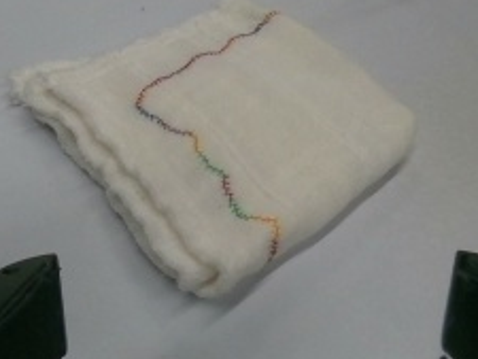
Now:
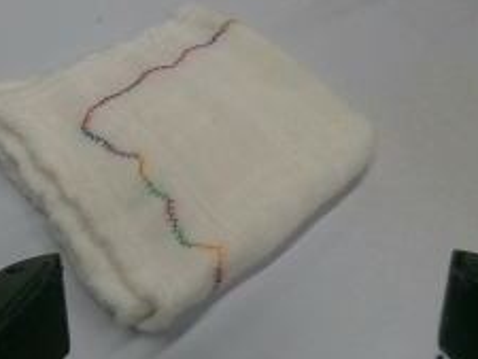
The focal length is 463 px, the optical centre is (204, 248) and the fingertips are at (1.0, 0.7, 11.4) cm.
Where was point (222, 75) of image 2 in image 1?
[268, 62]
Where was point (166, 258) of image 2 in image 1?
[225, 228]
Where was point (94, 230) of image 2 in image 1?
[155, 200]
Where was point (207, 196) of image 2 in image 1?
[260, 173]
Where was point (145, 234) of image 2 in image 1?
[203, 206]
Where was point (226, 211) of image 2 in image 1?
[279, 187]
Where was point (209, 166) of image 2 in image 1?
[260, 146]
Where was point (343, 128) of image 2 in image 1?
[386, 115]
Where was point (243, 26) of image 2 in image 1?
[285, 17]
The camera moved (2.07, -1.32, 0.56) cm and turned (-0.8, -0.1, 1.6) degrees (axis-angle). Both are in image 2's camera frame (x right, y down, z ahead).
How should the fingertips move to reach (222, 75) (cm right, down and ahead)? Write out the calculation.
Match in image 1: (268, 62)
Lens distortion: small
Without the rotation = (268, 62) rotated by (0.8, 0.1, -1.6) degrees = (264, 53)
Shift in x = 264 − 222 = 42 px
Pixels from centre = 264 − 204 = 60 px
Depth = (focal length × move right − pixels from centre × move ahead) ÷ shift = (463 × 2.07 − 60 × 0.56) ÷ 42 = (958.41 − 33.6) ÷ 42 = 924.81 ÷ 42 = 22.0 cm
Right of the camera = (x − centre x) × depth ÷ focal length = (222 − 204) × 22.0 ÷ 463 = 0.9 cm
Down from the camera = (y − centre y) × depth ÷ focal length = (75 − 248) × 22.0 ÷ 463 = -8.2 cm
Offset = (right, down, depth) − fingertips = (0.9, -8.2, 22.0) − (1.0, 0.7, 11.4) = (-0.1, -8.9, 10.6) cm
If I closed now, would that point be between the fingertips? no
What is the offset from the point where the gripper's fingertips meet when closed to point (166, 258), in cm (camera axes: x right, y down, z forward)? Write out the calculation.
Match in image 1: (225, 228)
Lens distortion: small
Without the rotation = (225, 228) rotated by (0.8, 0.1, -1.6) degrees = (225, 221)
Shift in x = 225 − 166 = 59 px
Pixels from centre = 225 − 204 = 21 px
Depth = (focal length × move right − pixels from centre × move ahead) ÷ shift = (463 × 2.07 − 21 × 0.56) ÷ 59 = (958.41 − 11.76) ÷ 59 = 946.65 ÷ 59 = 16.0 cm
Right of the camera = (x − centre x) × depth ÷ focal length = (166 − 204) × 16.0 ÷ 463 = -1.3 cm
Down from the camera = (y − centre y) × depth ÷ focal length = (258 − 248) × 16.0 ÷ 463 = 0.3 cm
Offset = (right, down, depth) − fingertips = (-1.3, 0.3, 16.0) − (1.0, 0.7, 11.4) = (-2.3, -0.4, 4.6) cm
If I closed now, would that point be between the fingertips? no
